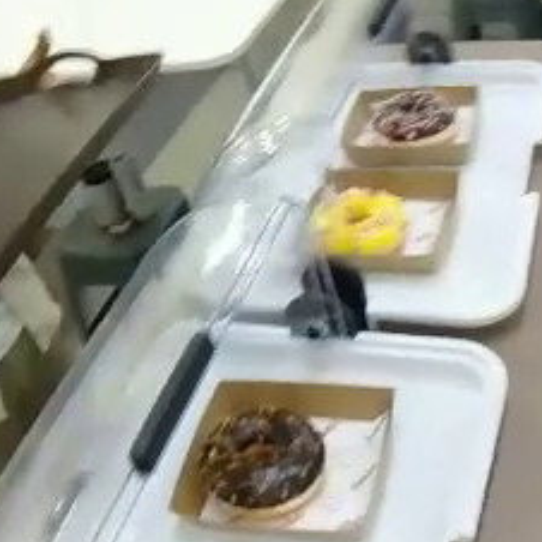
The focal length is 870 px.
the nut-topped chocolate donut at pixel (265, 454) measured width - 9.1cm
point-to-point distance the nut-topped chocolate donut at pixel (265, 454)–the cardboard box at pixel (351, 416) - 7.6cm
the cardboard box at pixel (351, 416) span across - 14.4cm
